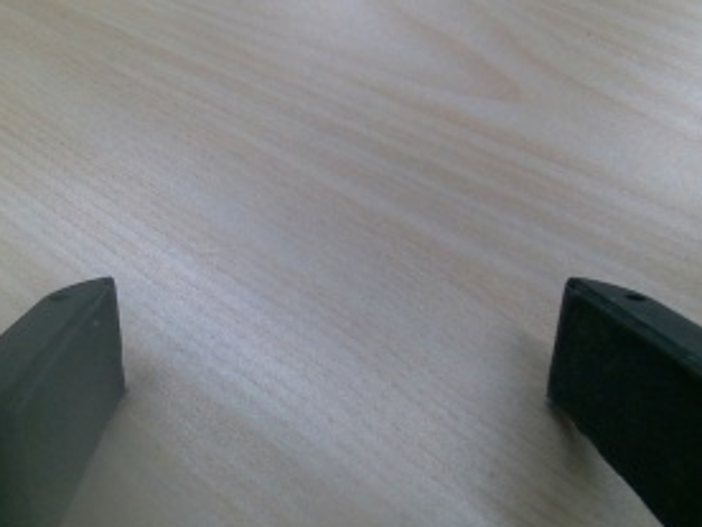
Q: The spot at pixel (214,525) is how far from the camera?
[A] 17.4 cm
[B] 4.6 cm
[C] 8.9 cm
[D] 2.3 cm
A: C
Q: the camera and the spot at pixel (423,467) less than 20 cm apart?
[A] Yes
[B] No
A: A
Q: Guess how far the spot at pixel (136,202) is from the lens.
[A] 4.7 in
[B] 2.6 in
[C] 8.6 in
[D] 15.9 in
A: A
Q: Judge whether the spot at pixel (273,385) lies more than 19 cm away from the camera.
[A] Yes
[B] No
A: B
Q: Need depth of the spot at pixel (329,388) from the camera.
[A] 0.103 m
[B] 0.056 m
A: A
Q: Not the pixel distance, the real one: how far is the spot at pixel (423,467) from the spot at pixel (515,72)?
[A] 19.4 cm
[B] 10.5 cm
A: B
